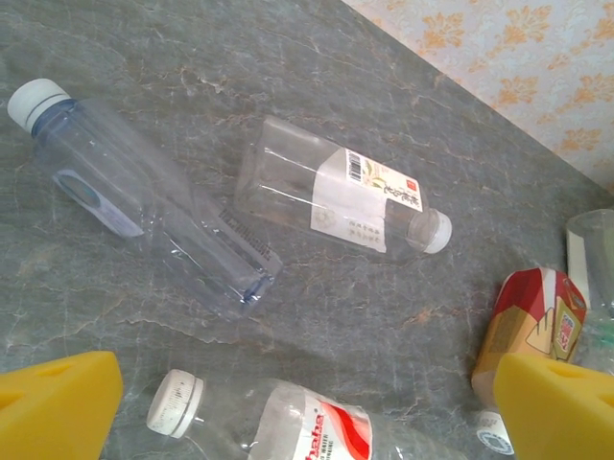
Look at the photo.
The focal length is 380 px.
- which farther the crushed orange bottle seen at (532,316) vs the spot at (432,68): the spot at (432,68)
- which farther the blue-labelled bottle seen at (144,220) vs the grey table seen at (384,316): the grey table
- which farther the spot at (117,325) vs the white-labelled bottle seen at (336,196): the white-labelled bottle seen at (336,196)
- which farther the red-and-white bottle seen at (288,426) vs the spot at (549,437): the red-and-white bottle seen at (288,426)
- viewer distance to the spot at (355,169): 29.6 centimeters
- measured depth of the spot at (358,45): 43.6 centimeters
